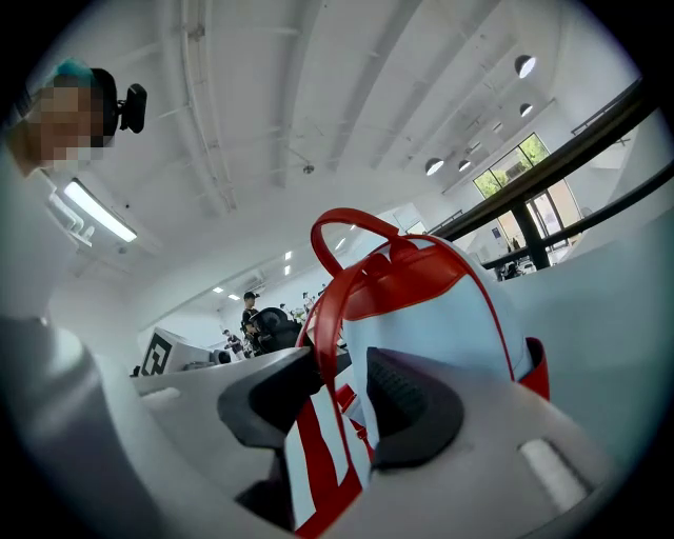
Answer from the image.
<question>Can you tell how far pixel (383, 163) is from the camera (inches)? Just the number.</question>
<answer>179.9</answer>
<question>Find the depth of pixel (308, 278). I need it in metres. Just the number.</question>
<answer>7.563</answer>
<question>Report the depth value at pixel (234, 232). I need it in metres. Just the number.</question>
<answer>2.932</answer>
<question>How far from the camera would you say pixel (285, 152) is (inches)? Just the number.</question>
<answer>101.9</answer>
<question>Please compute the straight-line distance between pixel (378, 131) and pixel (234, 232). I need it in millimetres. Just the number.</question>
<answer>4327</answer>
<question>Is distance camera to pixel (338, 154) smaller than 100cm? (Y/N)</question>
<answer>N</answer>
